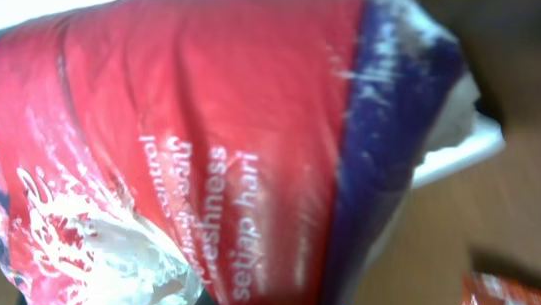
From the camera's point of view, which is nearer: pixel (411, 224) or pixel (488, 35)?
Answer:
pixel (488, 35)
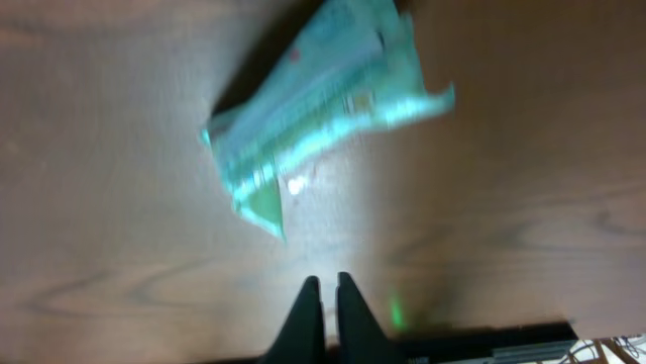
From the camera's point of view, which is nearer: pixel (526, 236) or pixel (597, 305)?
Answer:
pixel (526, 236)
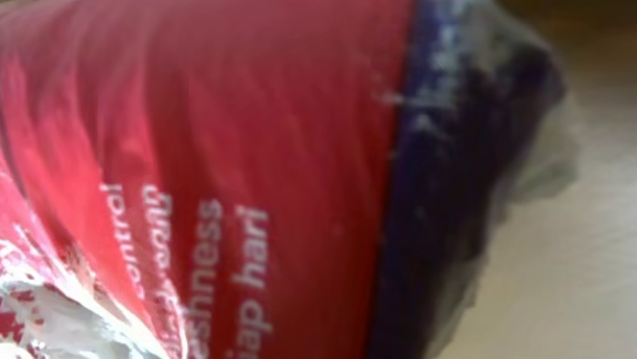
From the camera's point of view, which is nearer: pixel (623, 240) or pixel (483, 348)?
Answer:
pixel (623, 240)
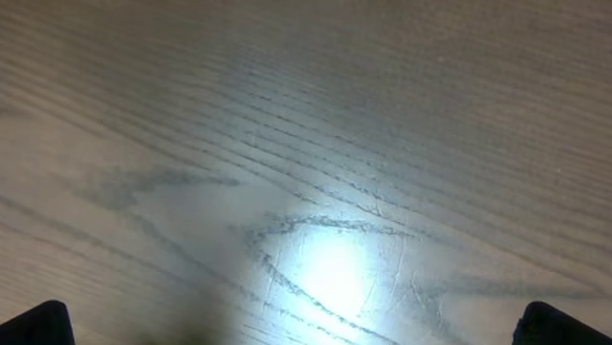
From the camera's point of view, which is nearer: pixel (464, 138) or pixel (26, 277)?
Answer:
pixel (464, 138)
